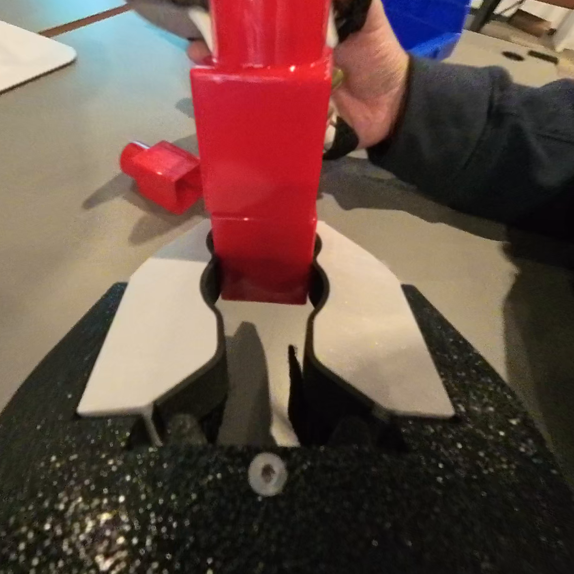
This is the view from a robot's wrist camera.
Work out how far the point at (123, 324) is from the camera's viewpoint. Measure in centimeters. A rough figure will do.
8cm
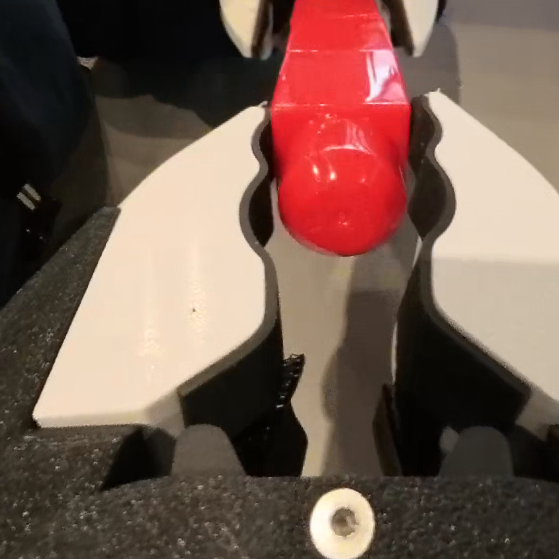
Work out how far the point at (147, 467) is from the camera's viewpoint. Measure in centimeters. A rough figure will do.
7cm
